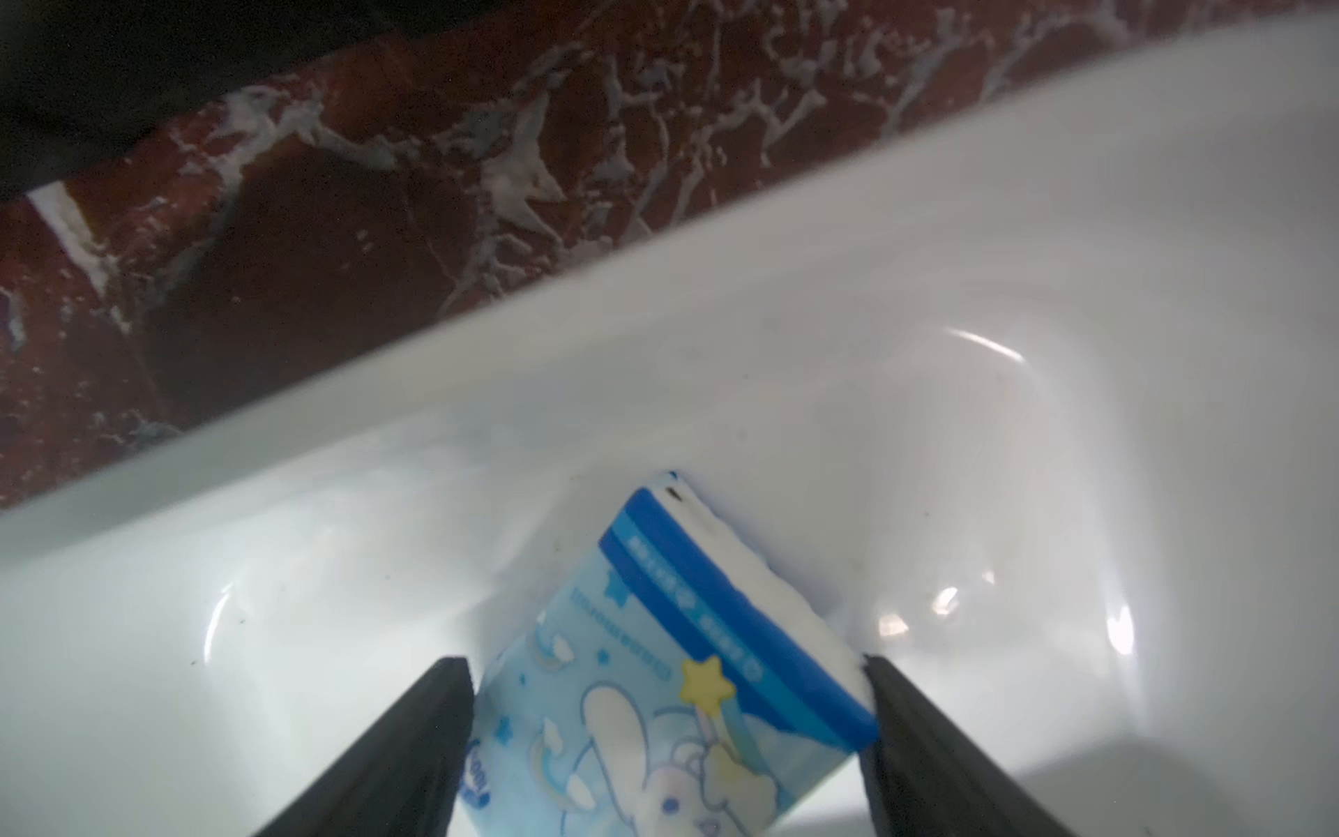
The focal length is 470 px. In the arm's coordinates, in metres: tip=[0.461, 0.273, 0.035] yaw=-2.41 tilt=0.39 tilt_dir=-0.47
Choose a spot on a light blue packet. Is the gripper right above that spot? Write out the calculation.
Light blue packet: pixel (652, 688)
Spot straight below the gripper: (660, 679)
Gap right in the picture ≈ 0.000 m
Gap up in the picture ≈ 0.007 m
Picture right, in the arm's axes = (cos(yaw), sin(yaw)) = (cos(-2.41), sin(-2.41)) = (-0.744, -0.668)
Picture up, in the arm's axes = (-sin(yaw), cos(yaw)) = (0.668, -0.744)
Move = gap right · picture right + gap up · picture up = 0.000 · (-0.744, -0.668) + 0.007 · (0.668, -0.744) = (0.005, -0.005) m
New position = tip + move = (0.461, 0.273) + (0.005, -0.005) = (0.466, 0.268) m
Distance to move = √(0.005² + (-0.005)²) = 0.007 m
Lined up (within 0.02 m)? 0.007 < 0.02, so yes
